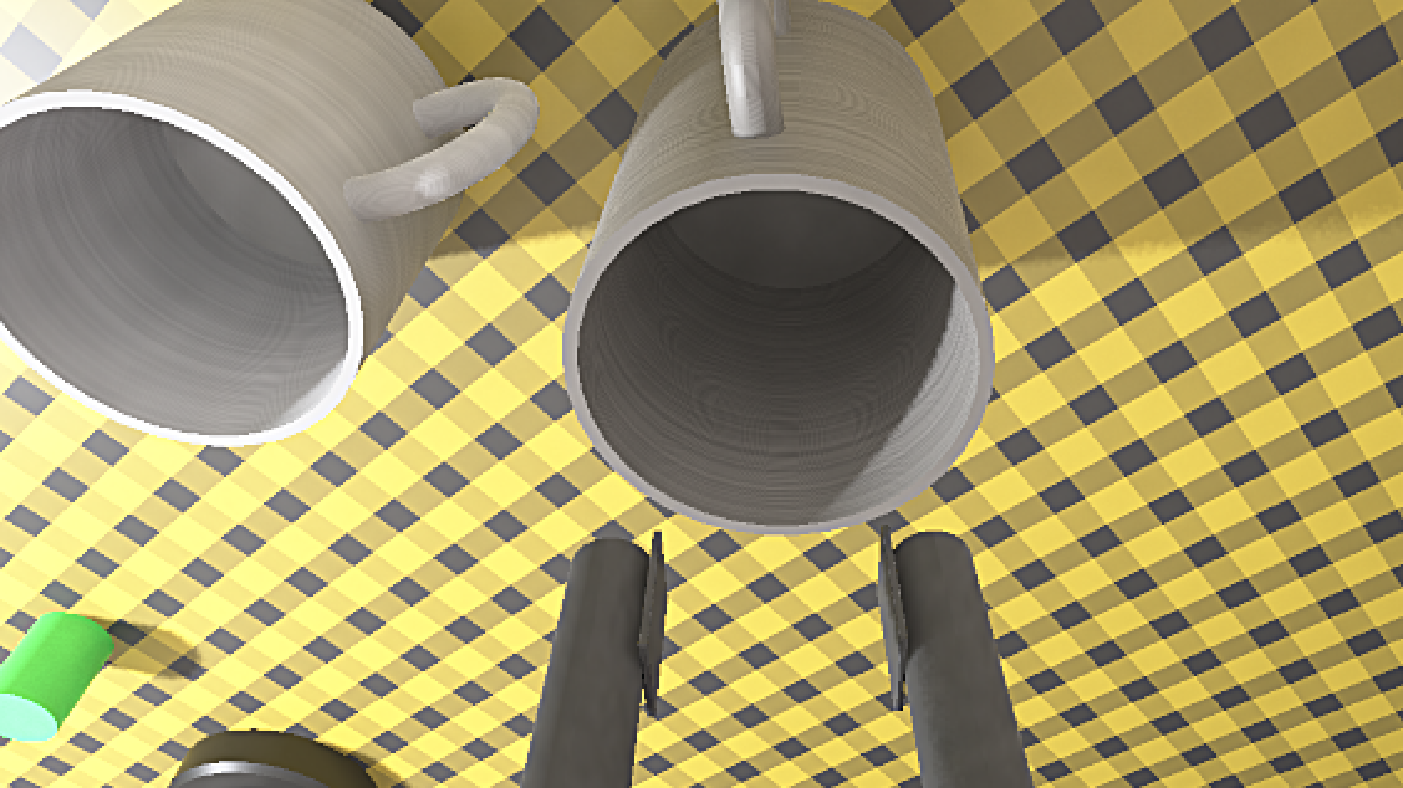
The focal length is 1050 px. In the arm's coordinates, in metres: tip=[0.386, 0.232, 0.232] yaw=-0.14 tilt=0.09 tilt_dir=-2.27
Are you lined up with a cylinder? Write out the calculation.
Cylinder: pixel (46, 677)
Spot straight below the gripper: (796, 59)
Gap right in the image: about -0.283 m
Gap up in the image: about -0.221 m
Image right, in the arm's axes = (cos(yaw), sin(yaw)) = (cos(-0.14), sin(-0.14)) = (0.990, -0.140)
Image up, in the arm's axes = (-sin(yaw), cos(yaw)) = (0.140, 0.990)
Move = gap right * image right + gap up * image up = -0.283 * (0.990, -0.140) + (-0.221) * (0.140, 0.990) = (-0.311, -0.179) m
Goal = tip + move = (0.386, 0.232) + (-0.311, -0.179) = (0.075, 0.053) m
Length of the move = sqrt((-0.311)^2 + (-0.179)^2) = 0.359 m
Lined up (within 0.02 m)? 0.359 >= 0.02, so no
